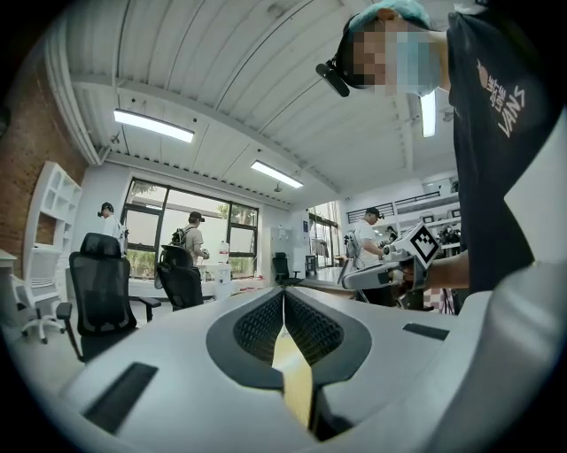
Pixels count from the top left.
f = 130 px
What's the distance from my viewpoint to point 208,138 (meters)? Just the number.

2.00

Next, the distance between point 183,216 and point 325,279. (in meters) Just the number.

4.66

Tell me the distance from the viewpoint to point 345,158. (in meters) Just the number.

2.65

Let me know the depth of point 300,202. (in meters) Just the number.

4.94

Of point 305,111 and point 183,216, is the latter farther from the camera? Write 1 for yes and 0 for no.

1

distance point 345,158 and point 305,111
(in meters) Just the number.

1.45

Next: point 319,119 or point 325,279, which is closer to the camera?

point 319,119

